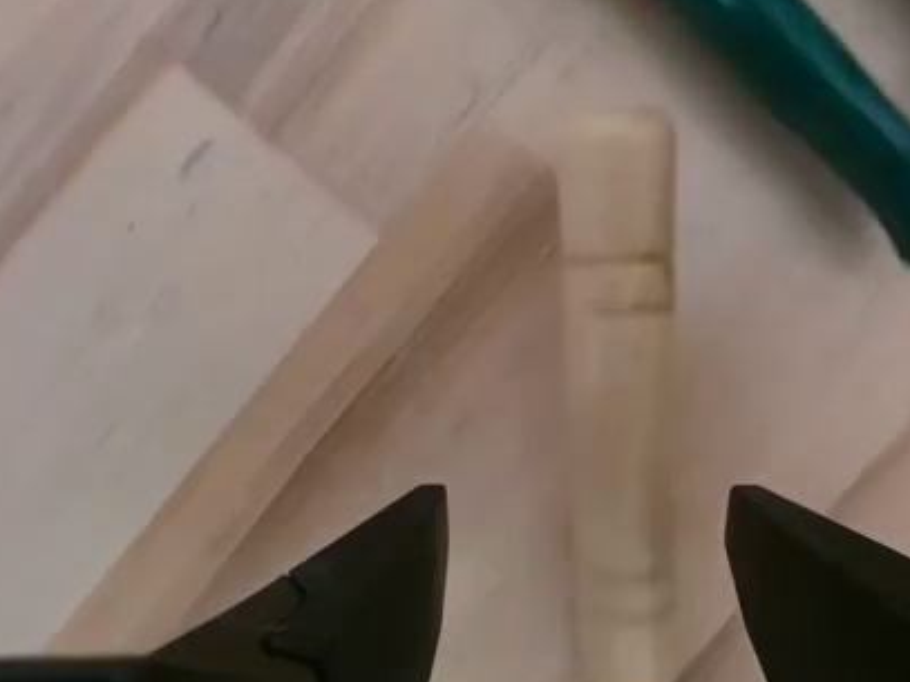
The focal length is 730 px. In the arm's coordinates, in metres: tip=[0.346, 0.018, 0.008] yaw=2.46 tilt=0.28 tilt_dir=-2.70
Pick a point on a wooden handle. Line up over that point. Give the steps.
Wooden handle: at (618, 157)
Going straight down, the gripper lands at: (590, 519)
Offset right in the image ≈ 0.002 m
Offset up in the image ≈ 0.052 m
Image right, in the arm's axes = (cos(yaw), sin(yaw)) = (cos(2.46), sin(2.46)) = (-0.777, 0.630)
Image up, in the arm's axes = (-sin(yaw), cos(yaw)) = (-0.630, -0.777)
Move = offset right × image right + offset up × image up = 0.002 × (-0.777, 0.630) + 0.052 × (-0.630, -0.777) = (-0.034, -0.039) m
New position = tip + move = (0.346, 0.018) + (-0.034, -0.039) = (0.312, -0.021) m
Length of the move = √((-0.034)² + (-0.039)²) = 0.052 m
Already lined up (within 0.02 m)? 0.052 ≥ 0.02, so no
